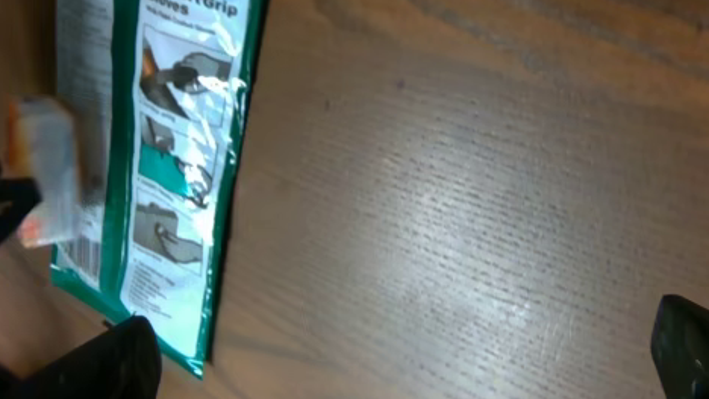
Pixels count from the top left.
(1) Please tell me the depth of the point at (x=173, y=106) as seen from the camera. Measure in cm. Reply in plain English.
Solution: The point at (x=173, y=106) has a depth from the camera of 25.4cm.
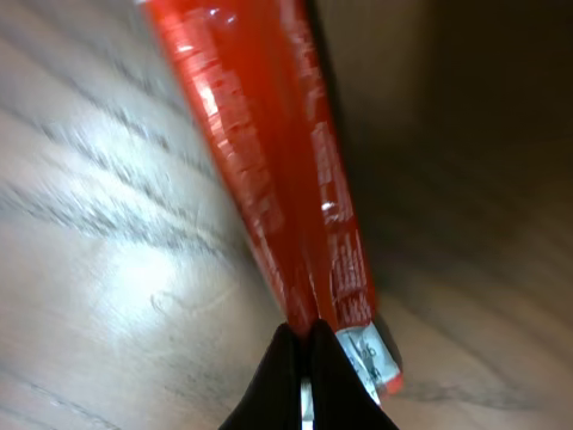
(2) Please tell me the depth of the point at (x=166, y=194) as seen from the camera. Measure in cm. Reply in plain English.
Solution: The point at (x=166, y=194) has a depth from the camera of 9.0cm.
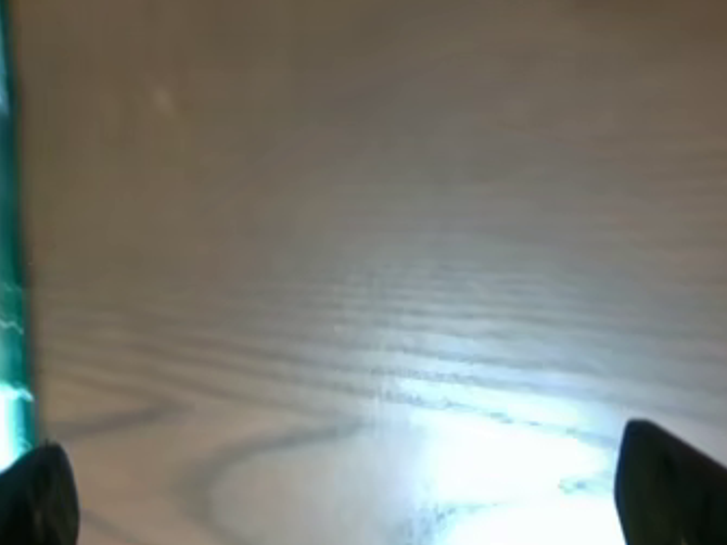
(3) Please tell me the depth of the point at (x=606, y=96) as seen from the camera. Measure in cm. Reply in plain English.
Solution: The point at (x=606, y=96) has a depth from the camera of 21.4cm.
